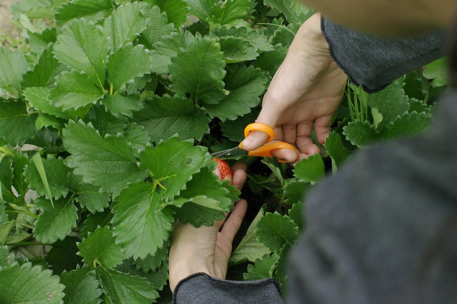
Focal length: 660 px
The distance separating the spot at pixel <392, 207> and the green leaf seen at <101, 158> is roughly 0.418 meters.
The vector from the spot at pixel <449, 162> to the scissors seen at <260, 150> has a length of 0.409 meters.
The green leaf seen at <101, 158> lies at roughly 0.775 meters from the camera.
